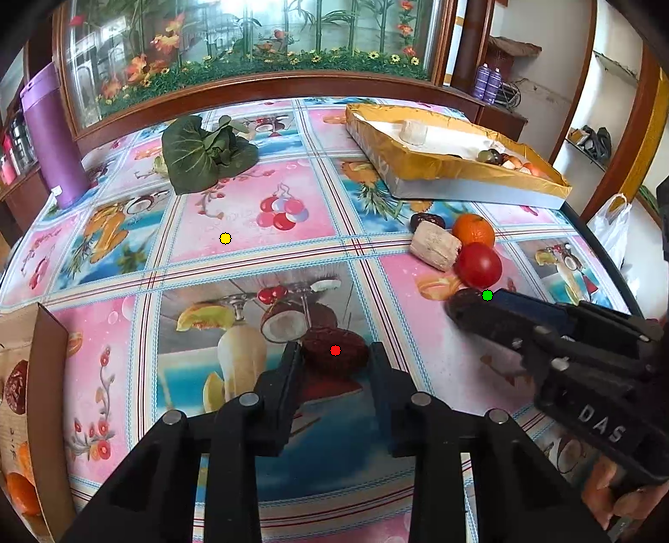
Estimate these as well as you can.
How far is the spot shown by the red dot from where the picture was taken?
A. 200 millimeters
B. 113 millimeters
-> B
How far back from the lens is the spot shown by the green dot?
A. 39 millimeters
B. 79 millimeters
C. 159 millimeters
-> C
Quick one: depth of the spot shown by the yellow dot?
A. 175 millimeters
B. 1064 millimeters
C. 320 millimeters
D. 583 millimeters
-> A
